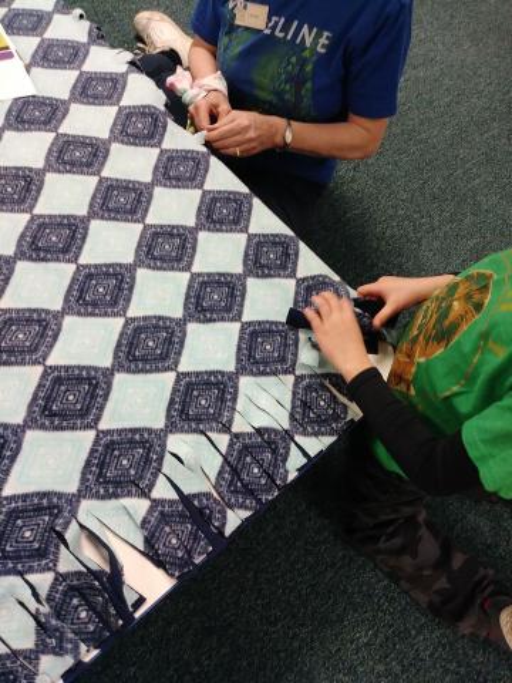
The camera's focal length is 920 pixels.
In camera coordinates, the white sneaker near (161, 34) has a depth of 2.42 m.
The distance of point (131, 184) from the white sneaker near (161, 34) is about 1.06 m.
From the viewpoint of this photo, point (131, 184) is 1.52 m away.
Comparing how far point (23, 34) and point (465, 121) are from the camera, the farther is point (465, 121).
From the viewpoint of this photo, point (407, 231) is 2.55 m away.
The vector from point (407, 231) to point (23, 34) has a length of 1.25 m.
